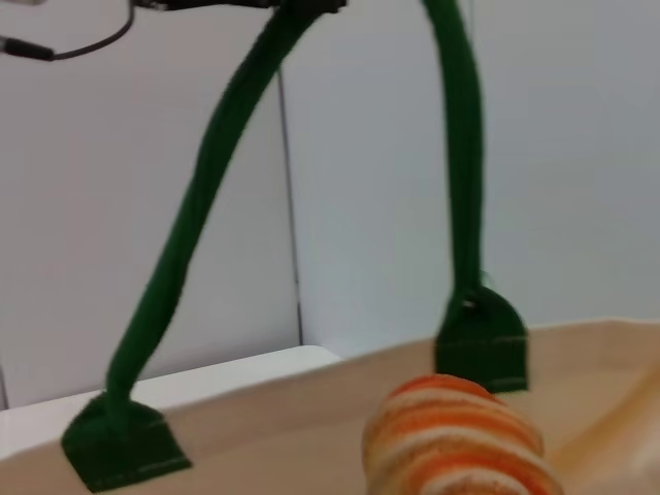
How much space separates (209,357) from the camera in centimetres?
87.4

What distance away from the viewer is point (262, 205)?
2.903ft

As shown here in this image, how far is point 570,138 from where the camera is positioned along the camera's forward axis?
0.453 metres

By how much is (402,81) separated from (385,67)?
0.036 m

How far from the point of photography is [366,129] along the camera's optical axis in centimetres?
69.7

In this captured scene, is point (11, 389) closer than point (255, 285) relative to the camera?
Yes

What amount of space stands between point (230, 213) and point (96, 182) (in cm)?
17.8

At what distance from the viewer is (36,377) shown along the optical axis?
0.759 m

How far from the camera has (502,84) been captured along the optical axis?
0.502 metres

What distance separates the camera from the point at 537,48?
1.529ft

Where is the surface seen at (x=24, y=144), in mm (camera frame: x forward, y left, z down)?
(719, 356, -119)

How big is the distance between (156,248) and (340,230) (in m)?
0.241

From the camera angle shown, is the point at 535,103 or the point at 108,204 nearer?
the point at 535,103

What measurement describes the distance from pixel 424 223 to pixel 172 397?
0.369 m

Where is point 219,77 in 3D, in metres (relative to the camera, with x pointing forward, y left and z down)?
(0.826, 0.155, -0.225)

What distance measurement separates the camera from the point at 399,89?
0.629 metres

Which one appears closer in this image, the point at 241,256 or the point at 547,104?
the point at 547,104

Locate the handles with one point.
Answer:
(179,256)
